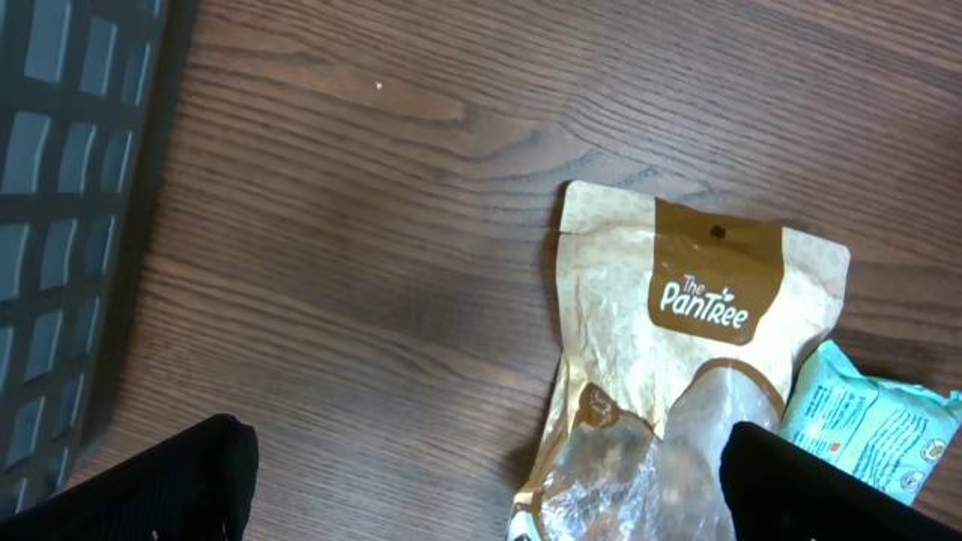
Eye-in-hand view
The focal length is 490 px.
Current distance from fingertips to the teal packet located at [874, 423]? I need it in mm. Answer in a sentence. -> The teal packet located at [874, 423] is located 245 mm from the end effector's fingertips.
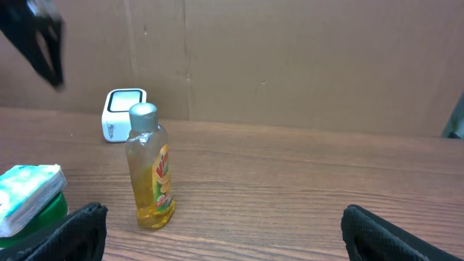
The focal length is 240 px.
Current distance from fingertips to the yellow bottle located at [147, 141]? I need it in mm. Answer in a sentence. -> The yellow bottle located at [147, 141] is located 201 mm from the end effector's fingertips.
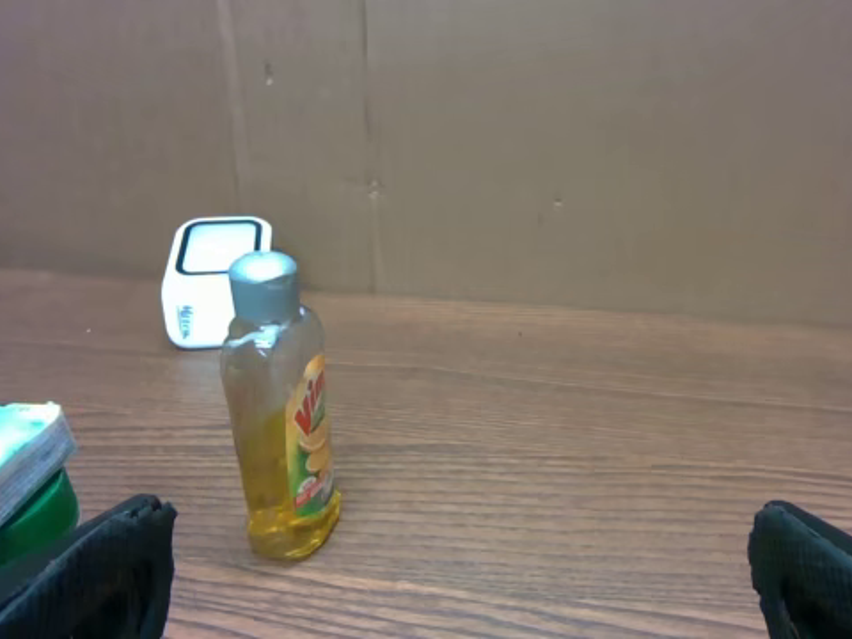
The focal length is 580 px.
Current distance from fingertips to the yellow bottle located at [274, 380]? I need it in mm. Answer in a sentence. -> The yellow bottle located at [274, 380] is located 204 mm from the end effector's fingertips.
